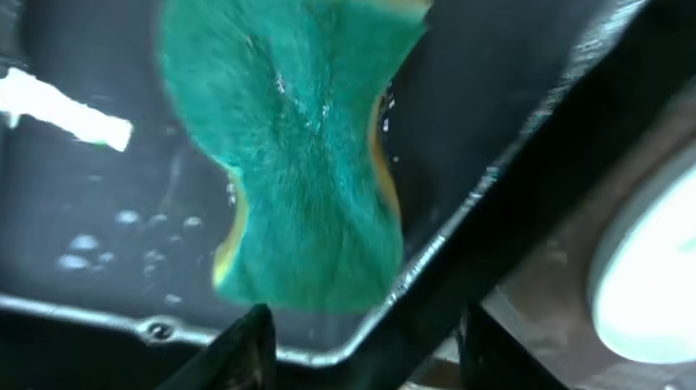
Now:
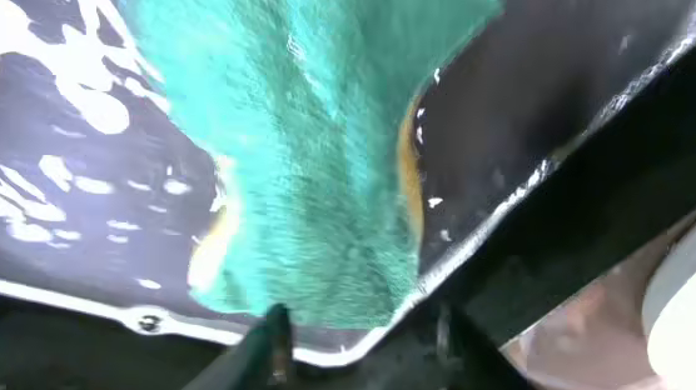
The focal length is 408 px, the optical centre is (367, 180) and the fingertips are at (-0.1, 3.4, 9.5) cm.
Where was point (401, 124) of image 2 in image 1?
[368, 125]
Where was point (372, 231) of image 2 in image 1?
[358, 218]
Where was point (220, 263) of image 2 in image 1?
[235, 259]
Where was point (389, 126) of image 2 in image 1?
[359, 128]
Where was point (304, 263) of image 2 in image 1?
[306, 252]
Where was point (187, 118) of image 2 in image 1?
[203, 138]
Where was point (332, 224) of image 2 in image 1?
[325, 216]
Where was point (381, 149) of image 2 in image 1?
[355, 147]
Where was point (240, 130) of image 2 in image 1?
[245, 144]
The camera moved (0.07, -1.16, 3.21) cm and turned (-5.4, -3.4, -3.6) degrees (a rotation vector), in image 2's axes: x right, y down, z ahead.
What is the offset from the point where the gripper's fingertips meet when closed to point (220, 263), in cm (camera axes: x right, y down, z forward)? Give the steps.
In image 1: (235, 259)
Lens distortion: small
Corrected for the turn = (235, 259) rotated by (5.4, 3.4, 3.6) degrees = (259, 211)
Shift in y = 211 - 263 = -52 px
Pixels from centre = 211 - 180 = 31 px
Depth = (focal length * move down - pixels from centre * move ahead) / shift = (408 * (-1.16) - 31 * 3.21) / (-52) = (-473.28 - 99.51) / (-52) = -572.79 / (-52) = 11.0 cm
Right of the camera = (x - centre x) * depth / focal length = (220 - 367) * 11.0 / 408 = -4.0 cm
Down from the camera = (y - centre y) * depth / focal length = (263 - 180) * 11.0 / 408 = 2.2 cm
From the fingertips = (right, down, depth) - fingertips = (-4.0, 2.2, 11.0) - (-0.1, 3.4, 9.5) = (-3.9, -1.2, 1.5) cm
Between the fingers? no
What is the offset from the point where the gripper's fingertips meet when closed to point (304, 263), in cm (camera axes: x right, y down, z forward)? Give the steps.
In image 1: (306, 252)
Lens distortion: small
Corrected for the turn = (306, 252) rotated by (5.4, 3.4, 3.6) degrees = (328, 209)
Shift in y = 209 - 263 = -54 px
Pixels from centre = 209 - 180 = 29 px
Depth = (focal length * move down - pixels from centre * move ahead) / shift = (408 * (-1.16) - 29 * 3.21) / (-54) = (-473.28 - 93.09) / (-54) = -566.37 / (-54) = 10.5 cm
Right of the camera = (x - centre x) * depth / focal length = (304 - 367) * 10.5 / 408 = -1.6 cm
Down from the camera = (y - centre y) * depth / focal length = (263 - 180) * 10.5 / 408 = 2.1 cm
From the fingertips = (right, down, depth) - fingertips = (-1.6, 2.1, 10.5) - (-0.1, 3.4, 9.5) = (-1.5, -1.3, 1.0) cm
Between the fingers? maybe
